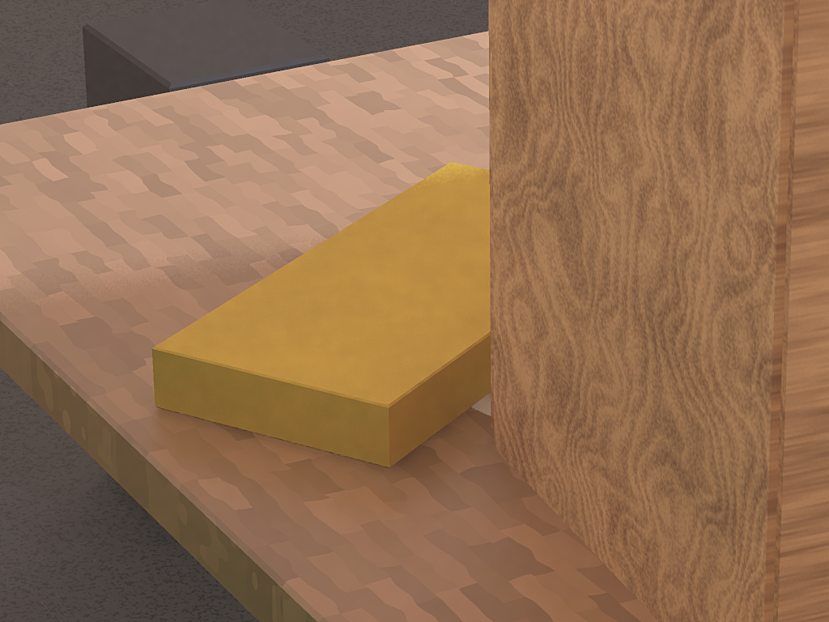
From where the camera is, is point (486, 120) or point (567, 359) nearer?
point (567, 359)

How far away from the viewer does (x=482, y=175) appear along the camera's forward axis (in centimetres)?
155.2

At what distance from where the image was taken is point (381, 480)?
1322 mm

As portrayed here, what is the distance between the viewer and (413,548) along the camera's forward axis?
1.268m

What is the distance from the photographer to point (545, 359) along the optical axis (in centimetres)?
127.7

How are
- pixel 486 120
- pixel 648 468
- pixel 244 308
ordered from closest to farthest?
pixel 648 468 < pixel 244 308 < pixel 486 120

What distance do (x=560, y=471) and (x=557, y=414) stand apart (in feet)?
0.079

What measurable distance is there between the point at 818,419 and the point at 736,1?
0.477ft

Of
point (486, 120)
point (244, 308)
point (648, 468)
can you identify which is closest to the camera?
point (648, 468)

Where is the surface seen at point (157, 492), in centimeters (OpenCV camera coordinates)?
(-10.7, 7.6, 134.4)

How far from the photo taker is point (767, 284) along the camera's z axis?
1.078 meters

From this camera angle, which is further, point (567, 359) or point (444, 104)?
point (444, 104)

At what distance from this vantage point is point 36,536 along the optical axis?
10.779ft

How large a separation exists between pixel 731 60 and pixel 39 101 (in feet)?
11.320

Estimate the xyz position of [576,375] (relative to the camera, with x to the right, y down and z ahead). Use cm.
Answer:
(6.3, 2.5, 125.0)

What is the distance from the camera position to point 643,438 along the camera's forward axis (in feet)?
3.929

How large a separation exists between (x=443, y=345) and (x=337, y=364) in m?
0.048

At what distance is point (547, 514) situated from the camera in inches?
50.88

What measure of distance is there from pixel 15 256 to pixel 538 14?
407 mm

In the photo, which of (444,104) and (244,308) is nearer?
(244,308)

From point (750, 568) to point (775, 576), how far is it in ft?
0.041

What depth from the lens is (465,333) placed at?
138.4 cm

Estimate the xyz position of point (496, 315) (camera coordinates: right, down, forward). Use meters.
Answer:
(0.034, 0.002, 1.320)
